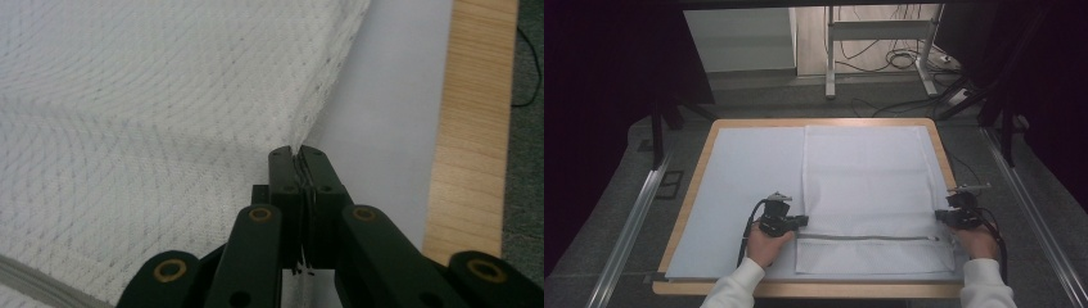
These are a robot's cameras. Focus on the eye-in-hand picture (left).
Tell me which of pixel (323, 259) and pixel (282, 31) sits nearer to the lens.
pixel (323, 259)
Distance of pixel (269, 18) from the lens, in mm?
154 mm
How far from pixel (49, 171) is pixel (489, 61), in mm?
230 mm
